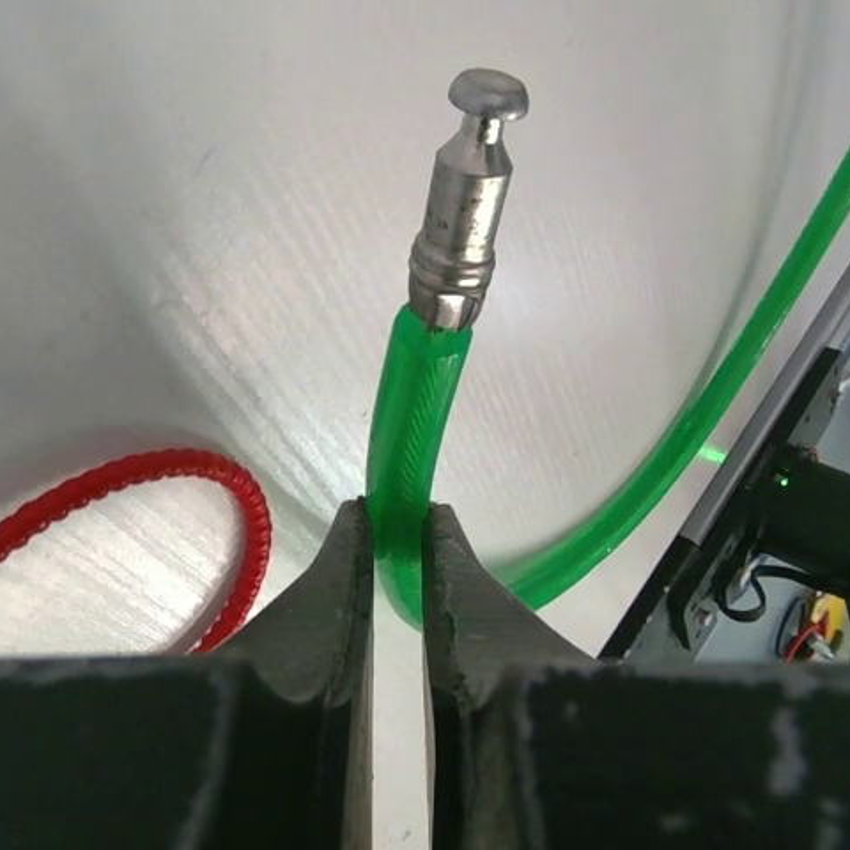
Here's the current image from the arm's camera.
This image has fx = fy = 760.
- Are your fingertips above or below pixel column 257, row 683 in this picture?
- In the picture, the fingertips are above pixel column 257, row 683.
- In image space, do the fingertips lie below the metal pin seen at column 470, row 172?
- Yes.
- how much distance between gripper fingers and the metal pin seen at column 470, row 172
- Distance is 76mm.
